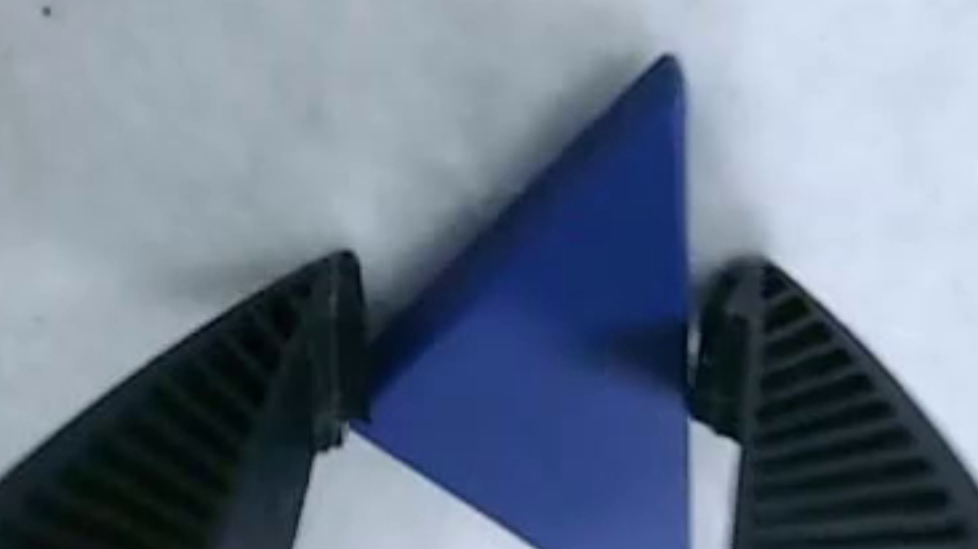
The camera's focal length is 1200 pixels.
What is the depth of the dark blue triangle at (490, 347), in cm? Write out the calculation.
Actual size ≈ 3.0 cm
Edge pixels: (374, 347), (686, 347)
Size in pixels = 686 - 374 = 312 px
Depth = focal length × actual size / size in pixels = 1200 × 3.0 / 312 = 11.5 cm
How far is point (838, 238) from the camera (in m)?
0.112
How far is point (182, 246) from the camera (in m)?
0.115
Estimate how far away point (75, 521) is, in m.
0.090
